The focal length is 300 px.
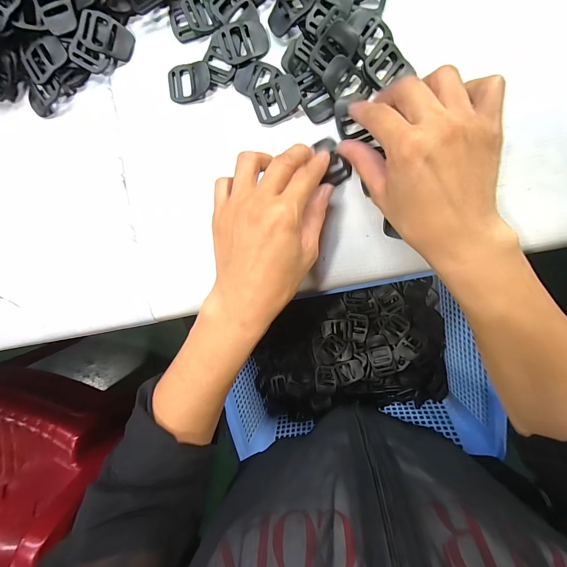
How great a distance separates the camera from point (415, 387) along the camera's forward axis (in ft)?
1.284

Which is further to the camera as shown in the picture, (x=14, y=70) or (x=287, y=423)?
(x=287, y=423)

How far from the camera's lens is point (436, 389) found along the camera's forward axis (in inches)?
15.55

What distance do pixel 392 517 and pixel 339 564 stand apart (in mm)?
40

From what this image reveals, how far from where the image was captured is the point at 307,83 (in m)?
0.238

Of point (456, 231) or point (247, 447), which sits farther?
point (247, 447)

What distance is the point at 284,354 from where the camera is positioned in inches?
15.54

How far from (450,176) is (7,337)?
0.400 m

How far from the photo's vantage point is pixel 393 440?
0.856 ft

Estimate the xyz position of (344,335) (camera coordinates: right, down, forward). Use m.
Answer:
(0.079, 0.066, 0.385)

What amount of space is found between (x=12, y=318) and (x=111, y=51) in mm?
258

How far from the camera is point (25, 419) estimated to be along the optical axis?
0.640 meters

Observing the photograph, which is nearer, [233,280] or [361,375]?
[233,280]

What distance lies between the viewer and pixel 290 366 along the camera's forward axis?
39.5cm

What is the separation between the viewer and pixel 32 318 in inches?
11.29

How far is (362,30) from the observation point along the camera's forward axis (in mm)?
225

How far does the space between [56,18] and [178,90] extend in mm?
111

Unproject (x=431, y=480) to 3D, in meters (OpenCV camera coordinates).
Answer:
(0.102, 0.135, 0.208)

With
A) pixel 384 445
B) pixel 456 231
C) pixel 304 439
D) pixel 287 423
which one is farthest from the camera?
pixel 287 423

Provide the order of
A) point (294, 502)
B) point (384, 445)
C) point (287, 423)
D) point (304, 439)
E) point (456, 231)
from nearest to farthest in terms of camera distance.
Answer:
point (456, 231)
point (294, 502)
point (384, 445)
point (304, 439)
point (287, 423)

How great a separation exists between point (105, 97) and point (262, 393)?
0.388 metres

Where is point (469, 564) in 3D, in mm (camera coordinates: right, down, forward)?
(96, 145, 156)

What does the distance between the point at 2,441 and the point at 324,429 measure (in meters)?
0.789
